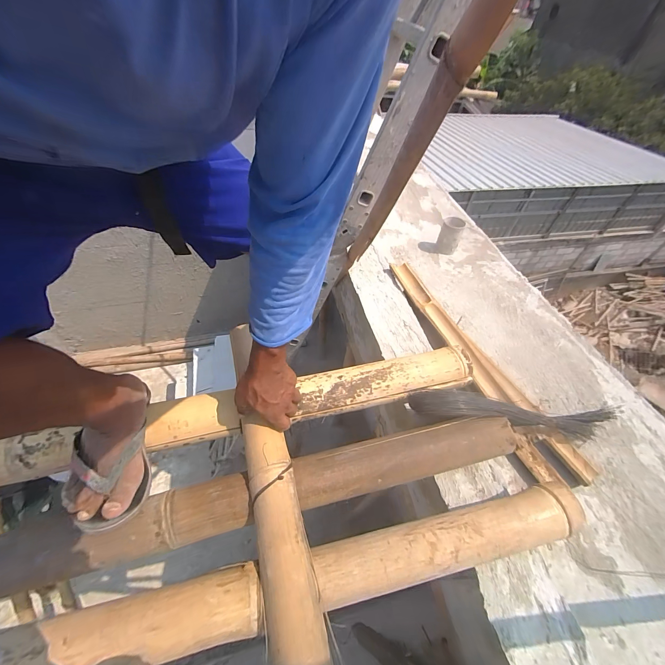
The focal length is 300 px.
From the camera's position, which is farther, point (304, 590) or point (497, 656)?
point (497, 656)

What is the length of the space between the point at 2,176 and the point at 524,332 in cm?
102.2

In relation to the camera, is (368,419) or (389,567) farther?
(368,419)

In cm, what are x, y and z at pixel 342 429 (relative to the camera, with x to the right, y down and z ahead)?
(8.0, 76.6, 239.6)

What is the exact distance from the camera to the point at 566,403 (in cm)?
72.4

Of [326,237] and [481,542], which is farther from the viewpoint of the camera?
[481,542]

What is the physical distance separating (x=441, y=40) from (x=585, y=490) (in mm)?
855

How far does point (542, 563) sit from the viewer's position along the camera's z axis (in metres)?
0.480

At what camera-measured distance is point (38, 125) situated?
0.591ft

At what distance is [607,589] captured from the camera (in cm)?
50.7

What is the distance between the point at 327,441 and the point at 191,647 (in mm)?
2047

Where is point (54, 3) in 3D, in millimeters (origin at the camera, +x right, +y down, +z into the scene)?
(-107, -126, 116)

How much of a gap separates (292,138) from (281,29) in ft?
0.233

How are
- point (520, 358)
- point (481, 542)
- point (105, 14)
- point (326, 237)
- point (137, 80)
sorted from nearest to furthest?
point (105, 14), point (137, 80), point (326, 237), point (481, 542), point (520, 358)

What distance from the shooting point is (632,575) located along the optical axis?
0.519m

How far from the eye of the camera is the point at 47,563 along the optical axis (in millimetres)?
403

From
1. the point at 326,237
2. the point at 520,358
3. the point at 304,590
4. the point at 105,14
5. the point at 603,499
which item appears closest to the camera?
the point at 105,14

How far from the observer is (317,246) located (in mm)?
336

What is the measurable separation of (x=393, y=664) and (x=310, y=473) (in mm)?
563

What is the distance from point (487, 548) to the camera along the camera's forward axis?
429 millimetres

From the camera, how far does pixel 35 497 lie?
4.835ft

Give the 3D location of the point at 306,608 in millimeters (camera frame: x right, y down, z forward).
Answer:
(-31, 326, 357)

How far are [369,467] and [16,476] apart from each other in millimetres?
535
